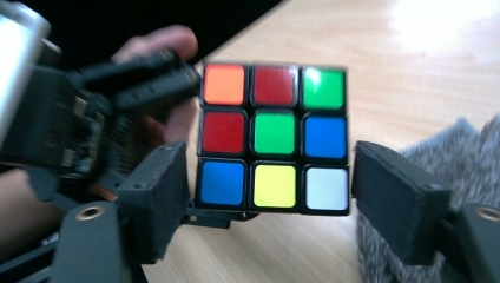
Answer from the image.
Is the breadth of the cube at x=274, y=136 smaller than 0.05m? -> no
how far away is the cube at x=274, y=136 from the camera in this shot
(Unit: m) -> Approximately 0.113m.
